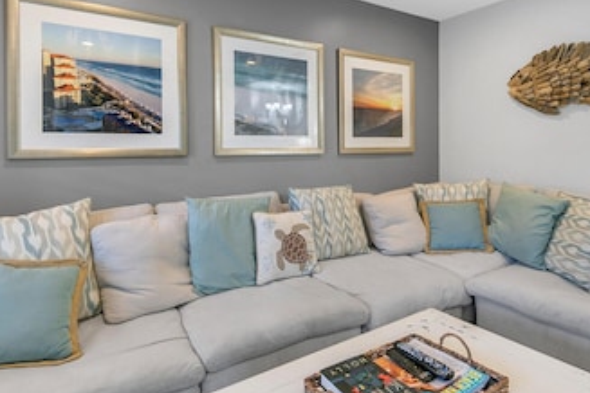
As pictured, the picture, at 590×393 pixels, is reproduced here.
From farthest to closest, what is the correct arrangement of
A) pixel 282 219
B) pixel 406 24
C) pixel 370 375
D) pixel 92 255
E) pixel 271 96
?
1. pixel 406 24
2. pixel 271 96
3. pixel 282 219
4. pixel 92 255
5. pixel 370 375

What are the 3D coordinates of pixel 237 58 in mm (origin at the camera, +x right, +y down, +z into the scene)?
(-345, -886, 2791)

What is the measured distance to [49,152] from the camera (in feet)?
7.57

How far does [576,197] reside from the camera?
2517 mm

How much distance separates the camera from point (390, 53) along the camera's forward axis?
349 centimetres

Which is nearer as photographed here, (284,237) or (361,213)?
(284,237)

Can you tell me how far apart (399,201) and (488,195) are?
696 mm

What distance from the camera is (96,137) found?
95.0 inches

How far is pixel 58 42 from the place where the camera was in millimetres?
2308

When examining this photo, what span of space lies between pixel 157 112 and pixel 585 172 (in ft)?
9.32

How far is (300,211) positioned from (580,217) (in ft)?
5.39

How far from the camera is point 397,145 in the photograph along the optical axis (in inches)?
140

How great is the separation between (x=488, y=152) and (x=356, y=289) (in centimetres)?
196

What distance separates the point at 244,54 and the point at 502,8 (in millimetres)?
2081

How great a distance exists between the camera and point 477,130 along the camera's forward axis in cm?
347

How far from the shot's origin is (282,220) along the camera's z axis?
240 centimetres

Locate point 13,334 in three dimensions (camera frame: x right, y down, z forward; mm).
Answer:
(-958, 483, 1543)

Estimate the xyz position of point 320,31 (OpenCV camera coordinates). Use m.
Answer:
(0.22, -1.21, 3.13)

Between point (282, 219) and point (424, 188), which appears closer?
point (282, 219)

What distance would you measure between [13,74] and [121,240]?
99 centimetres

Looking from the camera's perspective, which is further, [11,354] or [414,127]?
[414,127]

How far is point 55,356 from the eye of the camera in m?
1.56

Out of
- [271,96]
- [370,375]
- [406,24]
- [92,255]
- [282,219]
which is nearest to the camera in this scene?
[370,375]
